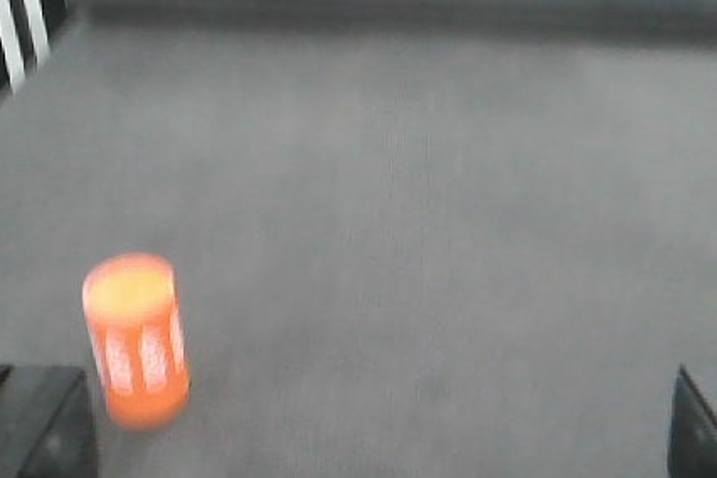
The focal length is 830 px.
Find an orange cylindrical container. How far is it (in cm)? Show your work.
Position in the image: (130, 293)
Opposite edges: (93, 348), (183, 334)
Apparent span = sqrt((183 - 93)^2 + (348 - 334)^2) = 91 px
Real span ≈ 4.4 cm
Distance = focal length * real span / apparent span = 830 * 4.4 / 91 = 40.1 cm
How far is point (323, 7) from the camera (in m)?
0.888
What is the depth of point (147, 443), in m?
0.438
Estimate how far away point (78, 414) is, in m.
0.106
